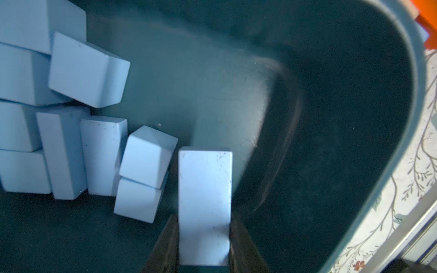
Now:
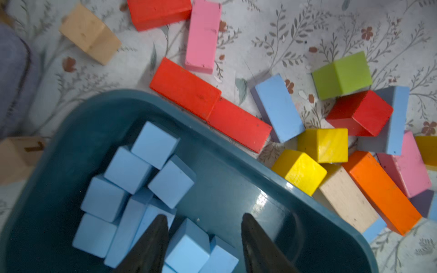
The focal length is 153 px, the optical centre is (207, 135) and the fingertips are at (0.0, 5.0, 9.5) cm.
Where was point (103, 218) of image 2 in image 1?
[17, 150]
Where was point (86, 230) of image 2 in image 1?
[7, 169]
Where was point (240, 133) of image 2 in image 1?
out of view
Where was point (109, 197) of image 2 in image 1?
[7, 120]
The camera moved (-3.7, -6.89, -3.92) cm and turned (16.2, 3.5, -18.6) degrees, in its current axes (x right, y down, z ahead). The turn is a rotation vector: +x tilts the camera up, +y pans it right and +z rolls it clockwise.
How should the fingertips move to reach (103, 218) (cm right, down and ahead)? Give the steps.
Match in image 1: (17, 150)
Lens distortion: small
Corrected for the turn = (17, 150) rotated by (-16.2, -3.5, 18.6) degrees = (-12, 127)
Disparity in x = -12 - 103 = -115 px
Pixels from centre = -12 - 207 = -219 px
Depth = (focal length * move right - pixels from centre * move ahead) / disparity = (153 * (-3.7) - (-219) * (-3.92)) / (-115) = (-566.1 - 858.48) / (-115) = -1424.58 / (-115) = 12.4 cm
Right of the camera ≈ -8.5 cm
Down from the camera ≈ 6.4 cm
From the fingertips = (right, down, depth) - fingertips = (-8.5, 6.4, 12.4) - (0.0, 5.0, 9.5) = (-8.5, 1.4, 2.9) cm
Between the fingers? no
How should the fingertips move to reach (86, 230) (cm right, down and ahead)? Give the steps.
Match in image 1: (7, 169)
Lens distortion: small
Corrected for the turn = (7, 169) rotated by (-16.2, -3.5, 18.6) degrees = (-39, 143)
Disparity in x = -39 - 86 = -125 px
Pixels from centre = -39 - 207 = -246 px
Depth = (focal length * move right - pixels from centre * move ahead) / disparity = (153 * (-3.7) - (-246) * (-3.92)) / (-125) = (-566.1 - 964.32) / (-125) = -1530.42 / (-125) = 12.2 cm
Right of the camera ≈ -9.7 cm
Down from the camera ≈ 7.1 cm
From the fingertips = (right, down, depth) - fingertips = (-9.7, 7.1, 12.2) - (0.0, 5.0, 9.5) = (-9.7, 2.1, 2.7) cm
Between the fingers? no
